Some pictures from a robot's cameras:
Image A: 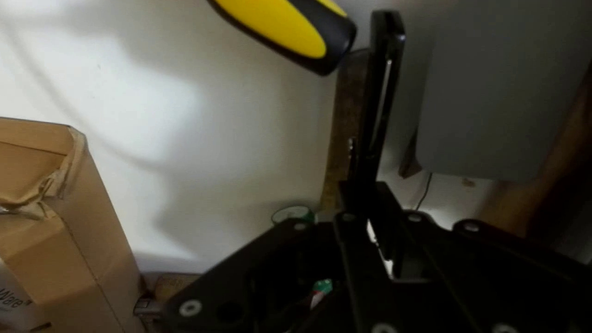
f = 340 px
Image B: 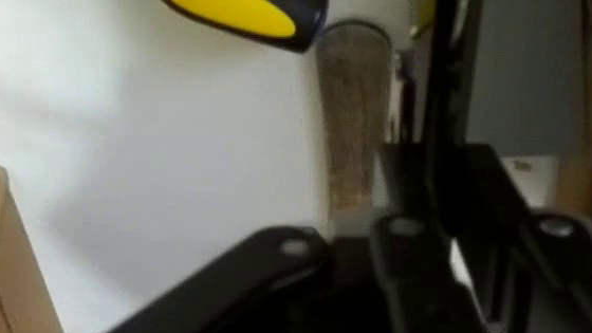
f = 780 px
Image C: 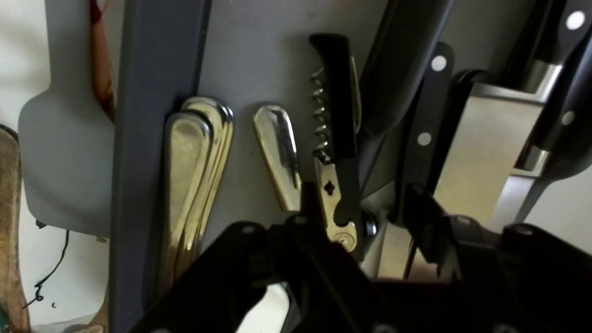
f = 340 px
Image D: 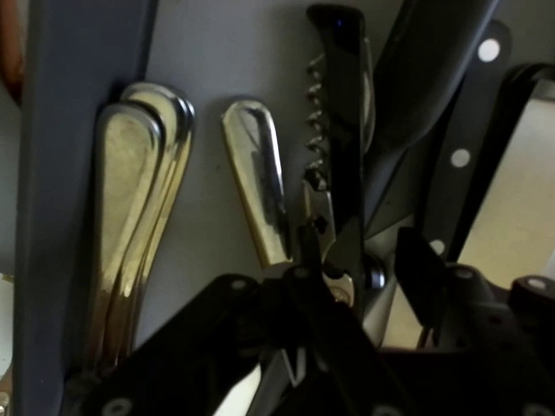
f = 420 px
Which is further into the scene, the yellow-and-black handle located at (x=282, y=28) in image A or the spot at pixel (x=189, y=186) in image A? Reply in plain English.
Between the spot at pixel (x=189, y=186) in image A and the yellow-and-black handle located at (x=282, y=28) in image A, the one that lies farther from the camera is the spot at pixel (x=189, y=186) in image A.
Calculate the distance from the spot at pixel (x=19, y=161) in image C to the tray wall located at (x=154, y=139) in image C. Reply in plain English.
Taking depth into account, the spot at pixel (x=19, y=161) in image C and the tray wall located at (x=154, y=139) in image C are 3.9 inches apart.
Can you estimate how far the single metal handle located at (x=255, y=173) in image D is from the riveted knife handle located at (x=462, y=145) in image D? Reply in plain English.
The real-world distance between the riveted knife handle located at (x=462, y=145) in image D and the single metal handle located at (x=255, y=173) in image D is approximately 3.1 inches.
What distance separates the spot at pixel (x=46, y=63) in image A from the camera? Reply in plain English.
The z-distance from the camera to the spot at pixel (x=46, y=63) in image A is 6.5 inches.
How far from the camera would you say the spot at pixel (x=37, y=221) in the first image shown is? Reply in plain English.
The spot at pixel (x=37, y=221) in the first image shown lies at roughly 7.0 inches from the camera.
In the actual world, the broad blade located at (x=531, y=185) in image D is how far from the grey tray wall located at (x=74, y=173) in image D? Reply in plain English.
The broad blade located at (x=531, y=185) in image D and the grey tray wall located at (x=74, y=173) in image D sit about 6.7 inches from each other.
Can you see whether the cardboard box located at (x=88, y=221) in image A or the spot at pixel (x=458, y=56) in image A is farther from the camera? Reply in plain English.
For the cardboard box located at (x=88, y=221) in image A versus the spot at pixel (x=458, y=56) in image A, the deeper object is the cardboard box located at (x=88, y=221) in image A.
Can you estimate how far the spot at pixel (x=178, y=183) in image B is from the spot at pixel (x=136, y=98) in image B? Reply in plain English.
Measured in 3D, the distance from the spot at pixel (x=136, y=98) in image B to the spot at pixel (x=178, y=183) in image B is 1.7 inches.
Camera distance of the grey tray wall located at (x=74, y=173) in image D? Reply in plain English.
The grey tray wall located at (x=74, y=173) in image D lies at roughly 6.0 inches from the camera.
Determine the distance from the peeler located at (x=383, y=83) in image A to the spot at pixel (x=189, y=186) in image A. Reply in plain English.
The distance of the peeler located at (x=383, y=83) in image A from the spot at pixel (x=189, y=186) in image A is about 5.5 inches.
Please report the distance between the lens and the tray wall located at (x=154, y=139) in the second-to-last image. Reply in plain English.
The tray wall located at (x=154, y=139) in the second-to-last image has a depth from the camera of 6.7 inches.
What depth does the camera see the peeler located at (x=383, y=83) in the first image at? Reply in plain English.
The distance between the lens and the peeler located at (x=383, y=83) in the first image is 4.6 inches.
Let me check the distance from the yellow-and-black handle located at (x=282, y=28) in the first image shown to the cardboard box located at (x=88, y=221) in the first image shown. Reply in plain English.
distance from the yellow-and-black handle located at (x=282, y=28) in the first image shown to the cardboard box located at (x=88, y=221) in the first image shown is roughly 6.5 inches
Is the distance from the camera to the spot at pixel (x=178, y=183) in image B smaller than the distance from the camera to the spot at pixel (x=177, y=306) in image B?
no
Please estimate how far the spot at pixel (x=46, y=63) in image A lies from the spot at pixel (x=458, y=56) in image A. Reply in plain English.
A straight line from the spot at pixel (x=46, y=63) in image A to the spot at pixel (x=458, y=56) in image A would be 7.4 inches long.
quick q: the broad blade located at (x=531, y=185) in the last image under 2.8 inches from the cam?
no
